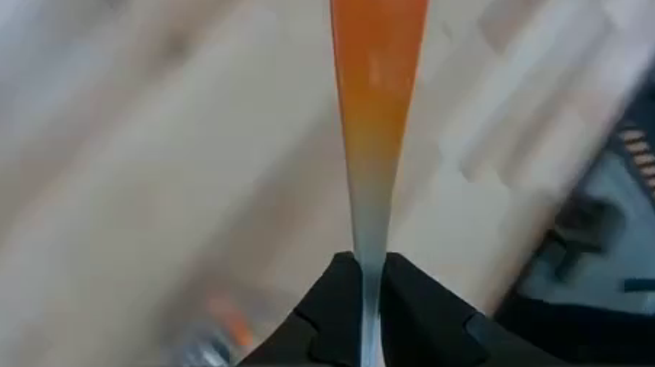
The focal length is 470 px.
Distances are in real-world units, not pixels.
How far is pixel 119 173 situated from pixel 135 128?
29 mm

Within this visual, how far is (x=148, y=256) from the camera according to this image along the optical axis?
293 millimetres

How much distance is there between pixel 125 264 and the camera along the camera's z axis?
287 millimetres

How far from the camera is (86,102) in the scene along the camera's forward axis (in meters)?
0.274

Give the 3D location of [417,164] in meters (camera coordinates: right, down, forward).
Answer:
(0.071, -0.015, 0.375)

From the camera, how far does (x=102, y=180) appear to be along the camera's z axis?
28.0 centimetres

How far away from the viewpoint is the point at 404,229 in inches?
14.66

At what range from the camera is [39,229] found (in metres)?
0.267

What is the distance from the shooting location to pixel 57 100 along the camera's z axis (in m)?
0.268

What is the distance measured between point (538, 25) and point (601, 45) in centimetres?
8.9

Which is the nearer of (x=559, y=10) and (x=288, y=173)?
(x=288, y=173)

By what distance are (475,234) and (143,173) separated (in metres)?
0.272

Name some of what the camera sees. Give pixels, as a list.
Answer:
- orange-handled spoon (379, 60)

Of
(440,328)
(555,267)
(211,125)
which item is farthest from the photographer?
(555,267)

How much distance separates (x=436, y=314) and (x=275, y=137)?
10.30 inches

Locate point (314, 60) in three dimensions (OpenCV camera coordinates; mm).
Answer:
(-9, -87, 333)

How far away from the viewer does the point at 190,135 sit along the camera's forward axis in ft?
0.986

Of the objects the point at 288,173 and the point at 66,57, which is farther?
the point at 288,173
